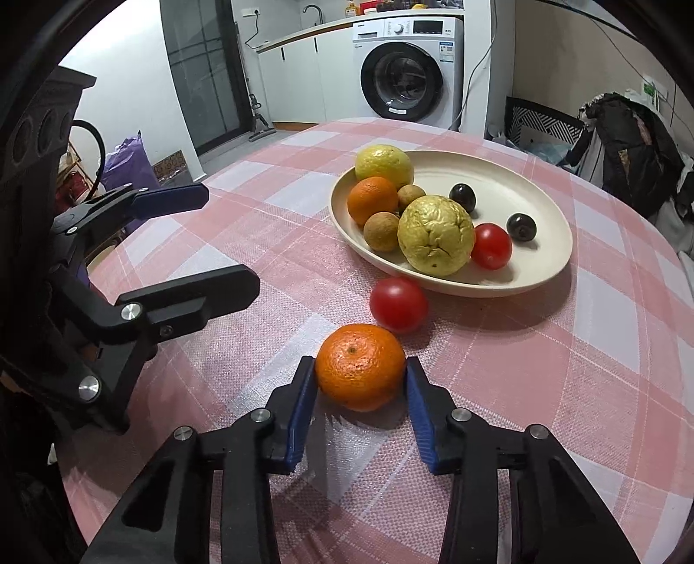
Taking x to grow rightward, would the offset dx = x_object - x_centre for the cream oval plate at (551,260) be negative or positive? Positive
Of the left or right border of the picture, which does the cream oval plate at (551,260) sit away from? Left
